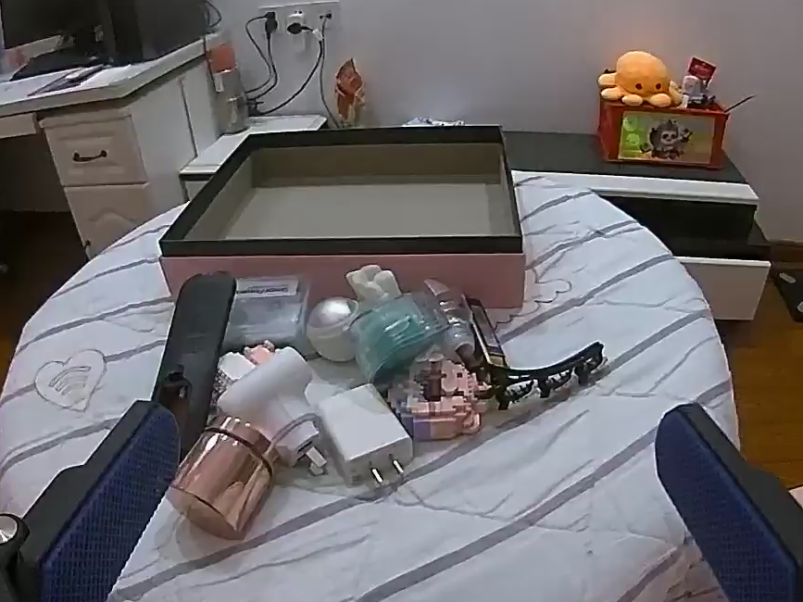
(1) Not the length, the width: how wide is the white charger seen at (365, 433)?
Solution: 0.044 m
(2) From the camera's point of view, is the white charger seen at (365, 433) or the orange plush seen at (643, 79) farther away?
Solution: the orange plush
